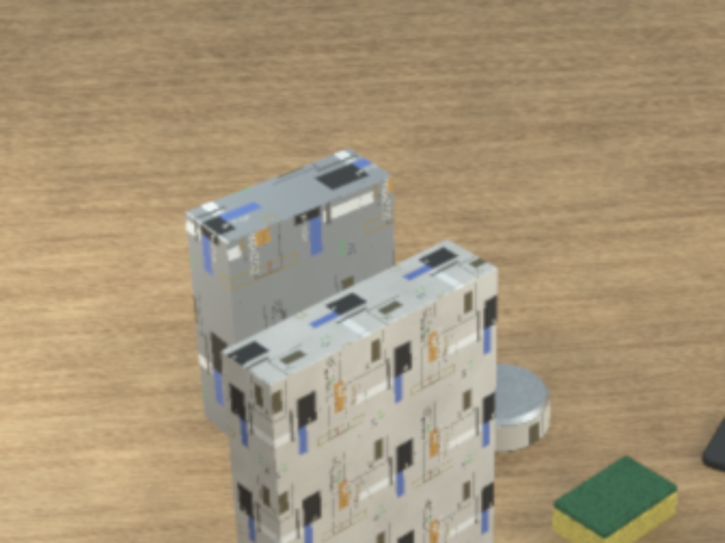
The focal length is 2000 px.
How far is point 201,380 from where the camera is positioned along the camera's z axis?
1662mm

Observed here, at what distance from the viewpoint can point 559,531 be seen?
5.052 feet

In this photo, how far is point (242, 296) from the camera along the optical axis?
1569 mm

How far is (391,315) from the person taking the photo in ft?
4.31

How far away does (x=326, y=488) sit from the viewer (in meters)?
1.33
